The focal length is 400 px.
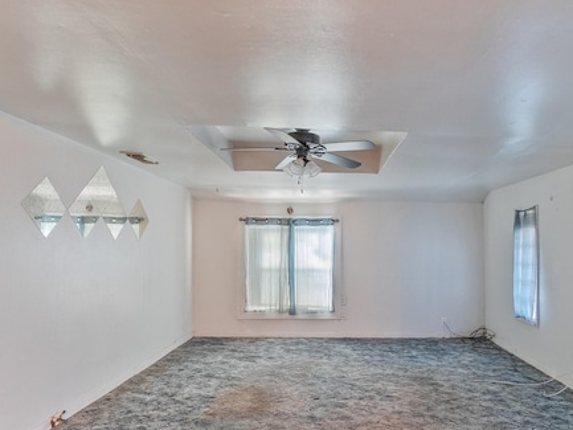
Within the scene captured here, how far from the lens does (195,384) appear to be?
4021mm

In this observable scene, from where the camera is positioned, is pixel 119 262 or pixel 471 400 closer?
pixel 471 400

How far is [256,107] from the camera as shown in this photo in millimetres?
2311

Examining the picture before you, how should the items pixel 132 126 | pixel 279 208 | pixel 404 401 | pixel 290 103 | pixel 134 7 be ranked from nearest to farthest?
1. pixel 134 7
2. pixel 290 103
3. pixel 132 126
4. pixel 404 401
5. pixel 279 208

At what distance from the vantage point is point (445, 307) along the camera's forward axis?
19.3 ft

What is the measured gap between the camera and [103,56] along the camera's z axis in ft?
5.85

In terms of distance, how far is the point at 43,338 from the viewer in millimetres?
3035

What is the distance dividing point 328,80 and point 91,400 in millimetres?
3330

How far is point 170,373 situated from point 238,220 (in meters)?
2.56

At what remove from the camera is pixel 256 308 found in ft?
20.3

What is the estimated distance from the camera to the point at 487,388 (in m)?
3.56

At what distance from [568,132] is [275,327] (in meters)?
4.80

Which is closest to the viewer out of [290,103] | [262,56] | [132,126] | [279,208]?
[262,56]

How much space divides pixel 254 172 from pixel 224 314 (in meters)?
2.86

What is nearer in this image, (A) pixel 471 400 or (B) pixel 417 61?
(B) pixel 417 61

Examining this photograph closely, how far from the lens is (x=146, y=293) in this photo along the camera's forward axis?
4666mm

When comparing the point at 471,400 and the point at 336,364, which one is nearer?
the point at 471,400

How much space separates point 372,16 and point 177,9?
628 millimetres

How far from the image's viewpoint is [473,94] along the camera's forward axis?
6.35 ft

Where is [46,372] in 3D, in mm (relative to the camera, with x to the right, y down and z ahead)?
(-1685, 1133, 3063)

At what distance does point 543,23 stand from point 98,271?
3703 mm

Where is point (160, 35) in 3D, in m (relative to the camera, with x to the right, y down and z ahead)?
(-0.44, -0.65, 1.56)

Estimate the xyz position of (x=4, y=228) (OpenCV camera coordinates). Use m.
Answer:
(-1.72, 0.09, 2.74)
